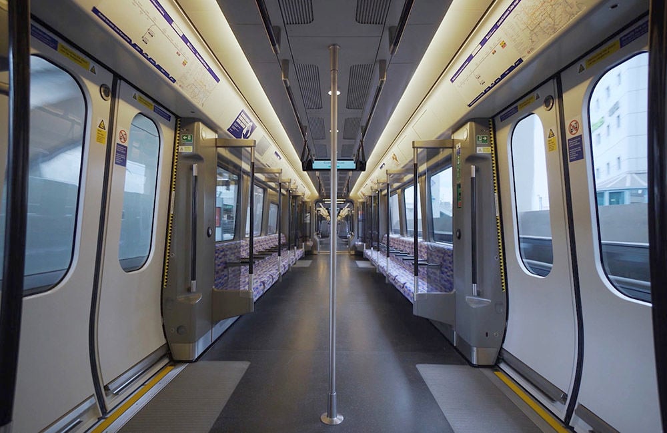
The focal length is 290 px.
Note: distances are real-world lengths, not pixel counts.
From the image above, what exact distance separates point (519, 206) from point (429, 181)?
187cm

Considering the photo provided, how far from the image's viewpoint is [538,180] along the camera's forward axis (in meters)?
2.67

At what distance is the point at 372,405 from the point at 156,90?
10.6ft

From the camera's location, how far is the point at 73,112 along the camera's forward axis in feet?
6.74

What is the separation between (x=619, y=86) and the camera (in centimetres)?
190

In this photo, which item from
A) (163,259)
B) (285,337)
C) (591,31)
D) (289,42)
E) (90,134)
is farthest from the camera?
(285,337)

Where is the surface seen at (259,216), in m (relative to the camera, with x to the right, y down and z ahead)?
(-2.03, 0.01, 7.99)

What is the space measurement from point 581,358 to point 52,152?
12.9 ft

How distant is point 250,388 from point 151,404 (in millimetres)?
759

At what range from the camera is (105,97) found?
2236mm

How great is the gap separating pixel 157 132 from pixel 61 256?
1467mm

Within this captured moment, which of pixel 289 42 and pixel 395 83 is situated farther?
pixel 395 83

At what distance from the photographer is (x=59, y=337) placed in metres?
1.90

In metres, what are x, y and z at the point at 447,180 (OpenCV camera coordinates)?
(1.48, -0.46, 3.75)

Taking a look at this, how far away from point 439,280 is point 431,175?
157 cm

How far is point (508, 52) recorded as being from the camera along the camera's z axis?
7.10 feet

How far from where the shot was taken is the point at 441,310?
3.36 metres

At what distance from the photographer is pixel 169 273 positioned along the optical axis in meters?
3.08

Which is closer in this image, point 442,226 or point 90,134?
point 90,134

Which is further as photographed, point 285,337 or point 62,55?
point 285,337

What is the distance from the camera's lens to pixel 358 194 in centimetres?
1294

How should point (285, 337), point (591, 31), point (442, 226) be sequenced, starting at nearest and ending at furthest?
point (591, 31)
point (285, 337)
point (442, 226)

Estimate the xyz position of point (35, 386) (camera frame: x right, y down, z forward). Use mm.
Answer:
(-1775, 1012, 1730)
